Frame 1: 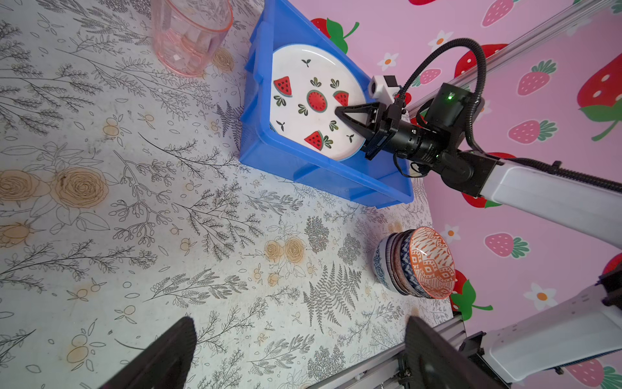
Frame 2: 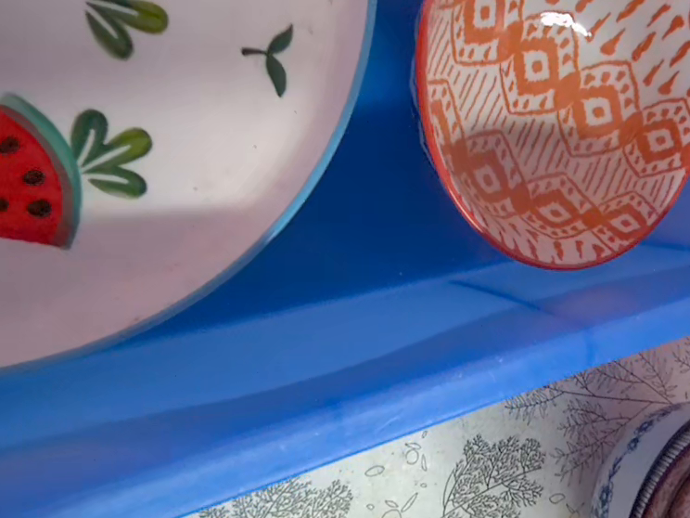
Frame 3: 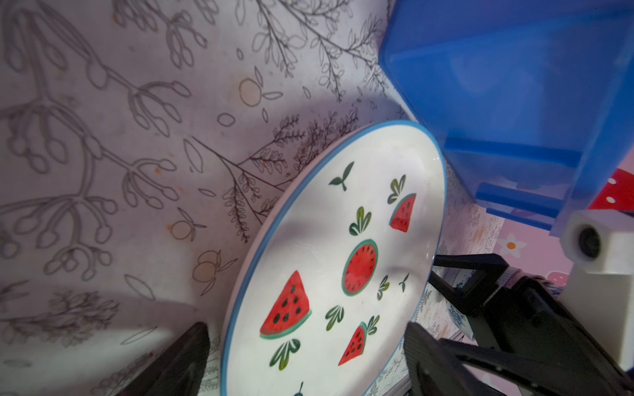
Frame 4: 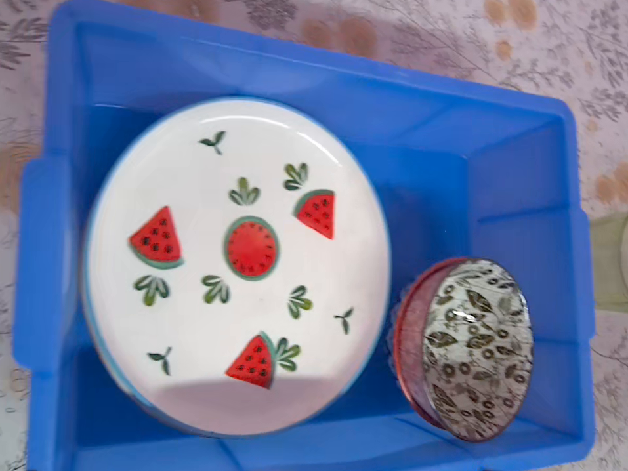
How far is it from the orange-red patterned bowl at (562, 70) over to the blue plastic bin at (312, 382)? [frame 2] 15.9 cm
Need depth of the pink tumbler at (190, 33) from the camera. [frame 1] Maybe 24.0 cm.
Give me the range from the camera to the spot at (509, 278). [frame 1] 63.1 cm or so.
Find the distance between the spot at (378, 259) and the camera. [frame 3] Its depth is about 17.4 cm.
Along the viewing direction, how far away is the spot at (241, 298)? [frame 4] Maybe 29.2 cm.
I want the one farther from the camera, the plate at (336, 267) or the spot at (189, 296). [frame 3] It would be the plate at (336, 267).
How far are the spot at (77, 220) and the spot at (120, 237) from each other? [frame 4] roughly 3.0 cm
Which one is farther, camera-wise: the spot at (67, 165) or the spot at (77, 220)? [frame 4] The farther one is the spot at (77, 220).
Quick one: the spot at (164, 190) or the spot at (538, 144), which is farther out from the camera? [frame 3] I think the spot at (538, 144).
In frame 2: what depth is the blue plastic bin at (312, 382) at About 16.0 cm.
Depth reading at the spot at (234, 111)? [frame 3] That's 8.3 cm.
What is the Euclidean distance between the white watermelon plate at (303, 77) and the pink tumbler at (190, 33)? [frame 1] My estimate is 19.4 cm.
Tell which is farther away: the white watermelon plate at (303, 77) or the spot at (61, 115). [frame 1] The white watermelon plate at (303, 77) is farther.
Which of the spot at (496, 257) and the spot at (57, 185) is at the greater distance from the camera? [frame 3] the spot at (496, 257)
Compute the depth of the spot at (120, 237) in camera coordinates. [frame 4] Somewhere near 25.8 cm.
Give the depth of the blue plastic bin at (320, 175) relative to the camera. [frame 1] I'd say 35.4 cm.
